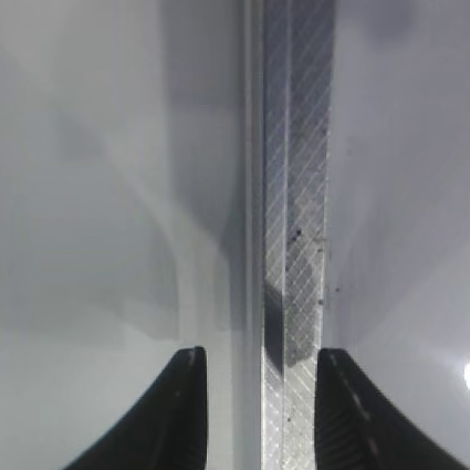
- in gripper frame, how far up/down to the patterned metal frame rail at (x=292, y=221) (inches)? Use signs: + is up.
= 1.3
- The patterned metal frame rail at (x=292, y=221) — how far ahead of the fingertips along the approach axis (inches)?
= 0.8
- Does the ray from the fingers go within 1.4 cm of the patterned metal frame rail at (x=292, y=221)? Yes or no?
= No
